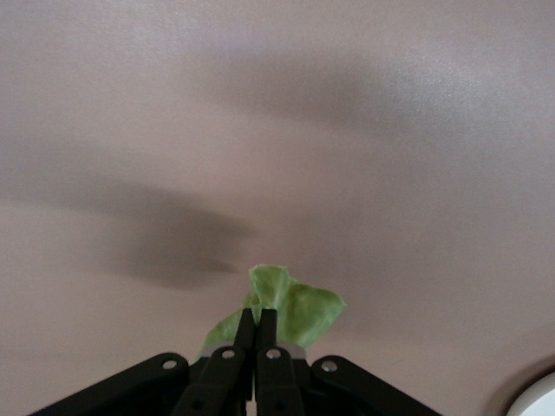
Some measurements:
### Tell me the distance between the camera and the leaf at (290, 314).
17.6cm

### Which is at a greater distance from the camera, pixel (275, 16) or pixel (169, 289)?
Pixel (169, 289)

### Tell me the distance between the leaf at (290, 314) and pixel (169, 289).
15.0cm

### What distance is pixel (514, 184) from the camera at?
27.6cm

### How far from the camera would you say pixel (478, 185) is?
27.3cm

